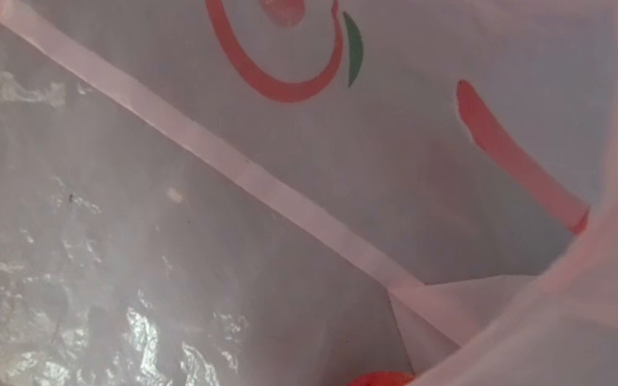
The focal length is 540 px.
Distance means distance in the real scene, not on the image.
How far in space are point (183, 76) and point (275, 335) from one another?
92 mm

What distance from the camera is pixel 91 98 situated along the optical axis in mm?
179

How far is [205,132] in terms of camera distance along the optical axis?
190 mm

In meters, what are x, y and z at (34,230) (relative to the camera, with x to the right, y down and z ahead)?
(-0.091, 0.012, 0.170)

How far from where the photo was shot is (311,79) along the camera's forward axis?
0.202 metres

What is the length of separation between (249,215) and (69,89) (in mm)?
73

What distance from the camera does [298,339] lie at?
19.1 centimetres

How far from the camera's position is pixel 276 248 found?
193mm

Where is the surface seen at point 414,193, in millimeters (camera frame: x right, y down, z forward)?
(39, 1, 209)

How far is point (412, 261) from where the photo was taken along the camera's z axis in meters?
0.206

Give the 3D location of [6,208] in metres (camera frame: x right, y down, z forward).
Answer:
(-0.100, 0.005, 0.169)

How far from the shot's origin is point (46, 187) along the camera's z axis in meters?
0.173

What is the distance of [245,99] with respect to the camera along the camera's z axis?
0.194 metres

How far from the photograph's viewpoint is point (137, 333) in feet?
0.579
